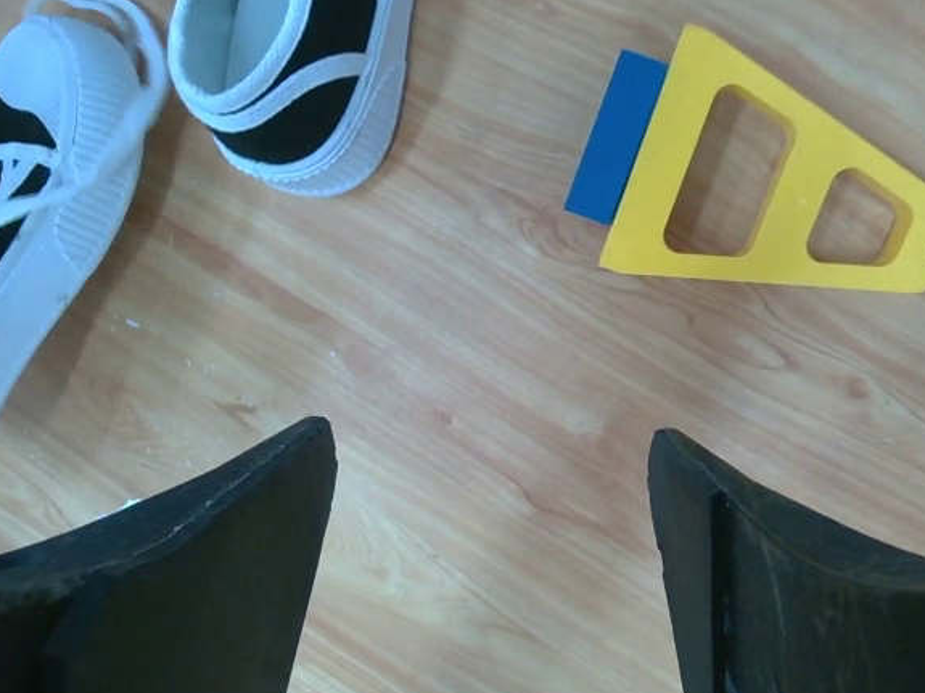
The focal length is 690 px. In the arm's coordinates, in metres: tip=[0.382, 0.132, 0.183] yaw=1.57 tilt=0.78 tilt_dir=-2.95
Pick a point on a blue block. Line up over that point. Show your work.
Blue block: at (639, 71)
Where the gripper would land: (578, 351)
Gap right in the image: about 0.027 m
Gap up in the image: about 0.111 m
Image right, in the arm's axes = (cos(yaw), sin(yaw)) = (cos(1.57), sin(1.57)) = (0.001, 1.000)
Image up, in the arm's axes = (-sin(yaw), cos(yaw)) = (-1.000, 0.001)
Move = gap right * image right + gap up * image up = 0.027 * (0.001, 1.000) + 0.111 * (-1.000, 0.001) = (-0.111, 0.027) m
New position = tip + move = (0.382, 0.132) + (-0.111, 0.027) = (0.271, 0.159) m
Distance to move = sqrt((-0.111)^2 + 0.027^2) = 0.114 m
Lined up already (within 0.02 m)? 0.114 >= 0.02, so no
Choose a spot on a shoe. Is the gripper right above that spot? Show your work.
Shoe: at (288, 39)
Where the gripper would land: (578, 351)
Gap right in the image: about -0.092 m
Gap up in the image: about 0.118 m
Image right, in the arm's axes = (cos(yaw), sin(yaw)) = (cos(1.57), sin(1.57)) = (0.001, 1.000)
Image up, in the arm's axes = (-sin(yaw), cos(yaw)) = (-1.000, 0.001)
Move = gap right * image right + gap up * image up = -0.092 * (0.001, 1.000) + 0.118 * (-1.000, 0.001) = (-0.118, -0.092) m
New position = tip + move = (0.382, 0.132) + (-0.118, -0.092) = (0.264, 0.040) m
Distance to move = sqrt((-0.118)^2 + (-0.092)^2) = 0.150 m
Lined up (within 0.02 m)? 0.150 >= 0.02, so no
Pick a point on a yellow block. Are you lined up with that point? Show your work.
Yellow block: at (827, 151)
Where the gripper would land: (578, 351)
Gap right in the image: about 0.097 m
Gap up in the image: about 0.080 m
Image right, in the arm's axes = (cos(yaw), sin(yaw)) = (cos(1.57), sin(1.57)) = (0.001, 1.000)
Image up, in the arm's axes = (-sin(yaw), cos(yaw)) = (-1.000, 0.001)
Move = gap right * image right + gap up * image up = 0.097 * (0.001, 1.000) + 0.080 * (-1.000, 0.001) = (-0.080, 0.097) m
New position = tip + move = (0.382, 0.132) + (-0.080, 0.097) = (0.302, 0.229) m
Distance to move = sqrt((-0.080)^2 + 0.097^2) = 0.126 m
Lined up (within 0.02 m)? 0.126 >= 0.02, so no
